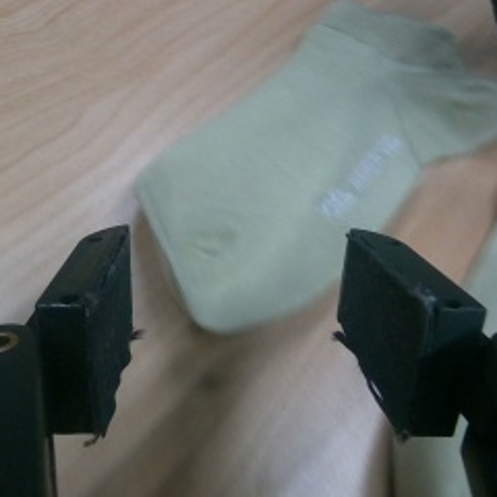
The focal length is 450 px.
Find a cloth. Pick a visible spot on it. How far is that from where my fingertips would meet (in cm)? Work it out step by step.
Where the fingertips would meet: at (235, 278), depth ≈ 11.4 cm
Cloth: at (295, 170), depth ≈ 17.2 cm
Forward = object depth - fingertip depth = 17.2 - 11.4 = 5.8 cm
Right of the fingertips ≈ 2.8 cm
Down from the fingertips ≈ -3.7 cm
Distance = √(forward² + right² + down²) = √(5.8² + 2.8² + (-3.7)²) = 7.4 cm
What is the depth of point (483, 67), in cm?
22.0
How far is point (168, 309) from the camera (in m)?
0.139
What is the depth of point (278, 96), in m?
0.190
